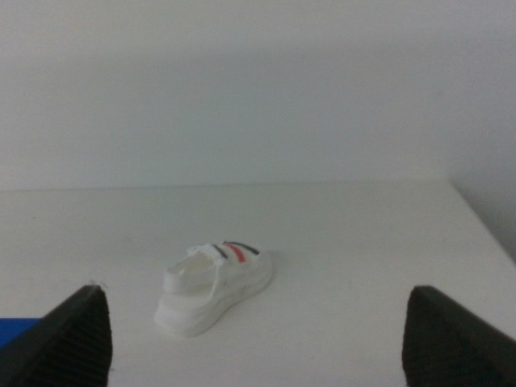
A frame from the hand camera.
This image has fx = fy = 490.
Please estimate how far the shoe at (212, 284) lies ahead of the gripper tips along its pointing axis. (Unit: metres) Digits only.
0.270
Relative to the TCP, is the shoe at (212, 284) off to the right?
no
